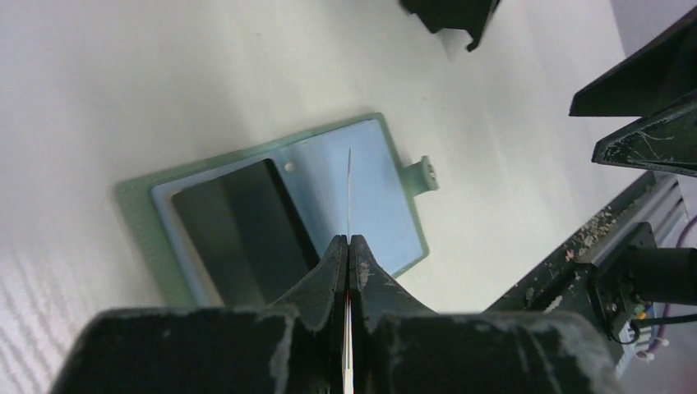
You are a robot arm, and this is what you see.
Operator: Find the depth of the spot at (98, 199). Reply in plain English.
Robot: The depth of the spot at (98, 199) is 14.8cm.
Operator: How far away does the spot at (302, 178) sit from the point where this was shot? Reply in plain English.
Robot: Measured from the camera, the spot at (302, 178) is 19.6cm away.
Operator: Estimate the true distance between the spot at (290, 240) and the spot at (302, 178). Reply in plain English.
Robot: The distance separating the spot at (290, 240) and the spot at (302, 178) is roughly 3.5cm.
